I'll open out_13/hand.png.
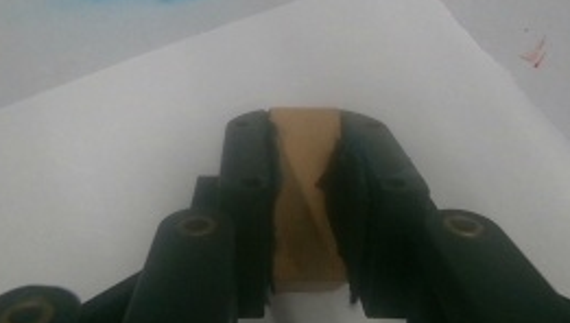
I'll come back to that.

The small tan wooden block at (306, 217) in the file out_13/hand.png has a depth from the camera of 9.1 cm.
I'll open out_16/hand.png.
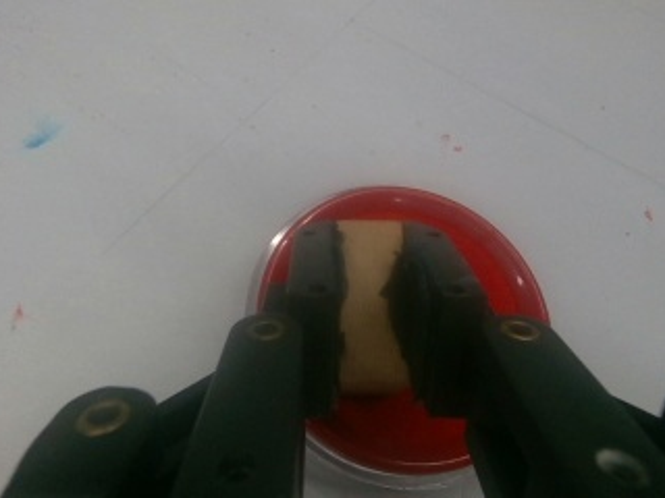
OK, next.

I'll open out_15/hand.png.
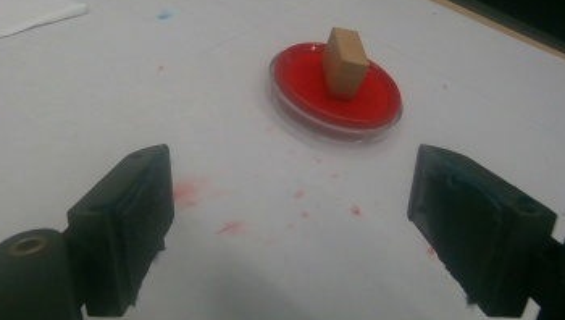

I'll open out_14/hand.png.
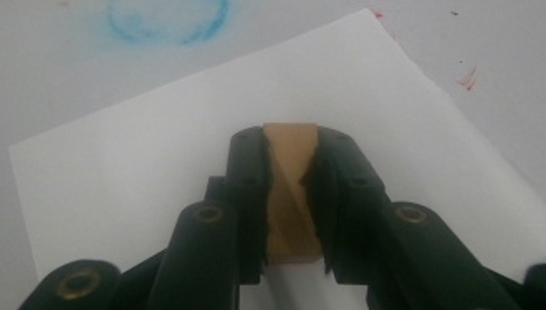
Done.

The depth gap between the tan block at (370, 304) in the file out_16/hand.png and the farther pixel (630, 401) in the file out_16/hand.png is 3.6 cm.
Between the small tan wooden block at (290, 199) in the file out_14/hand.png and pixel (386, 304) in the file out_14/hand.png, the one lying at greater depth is the small tan wooden block at (290, 199) in the file out_14/hand.png.
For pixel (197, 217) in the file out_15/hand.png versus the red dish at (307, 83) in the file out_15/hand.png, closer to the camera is pixel (197, 217) in the file out_15/hand.png.
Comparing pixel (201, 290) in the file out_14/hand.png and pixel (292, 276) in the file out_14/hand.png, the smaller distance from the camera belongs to pixel (201, 290) in the file out_14/hand.png.
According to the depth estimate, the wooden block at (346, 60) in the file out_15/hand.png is 17.4 cm from the camera.
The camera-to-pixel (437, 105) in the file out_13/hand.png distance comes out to 12.9 cm.
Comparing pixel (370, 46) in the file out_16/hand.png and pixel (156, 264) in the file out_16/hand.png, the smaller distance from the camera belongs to pixel (156, 264) in the file out_16/hand.png.
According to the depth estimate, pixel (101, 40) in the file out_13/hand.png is 12.8 cm from the camera.
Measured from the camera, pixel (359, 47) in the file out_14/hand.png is 13.9 cm away.
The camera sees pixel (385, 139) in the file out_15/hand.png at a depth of 20.4 cm.
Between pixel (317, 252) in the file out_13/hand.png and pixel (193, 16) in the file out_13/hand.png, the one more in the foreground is pixel (317, 252) in the file out_13/hand.png.
